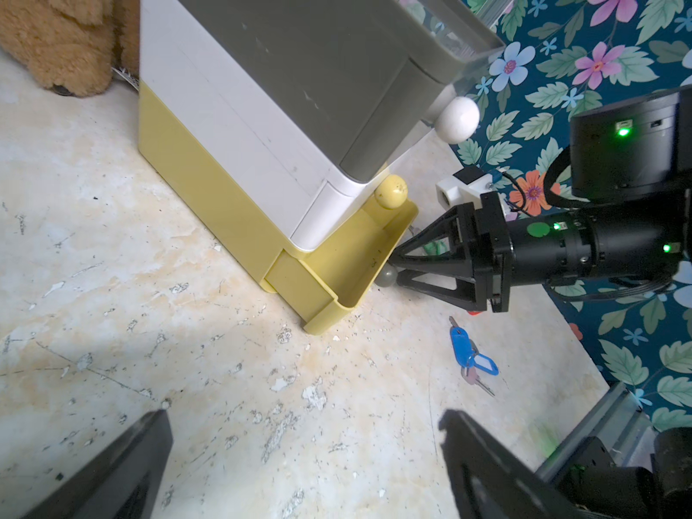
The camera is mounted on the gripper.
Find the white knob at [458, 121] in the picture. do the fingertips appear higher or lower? lower
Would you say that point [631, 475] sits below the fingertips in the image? yes
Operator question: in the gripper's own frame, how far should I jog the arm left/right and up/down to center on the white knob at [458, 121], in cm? 10.2 centimeters to the right / 7.9 centimeters up
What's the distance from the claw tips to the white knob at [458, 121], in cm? 20.2 centimeters
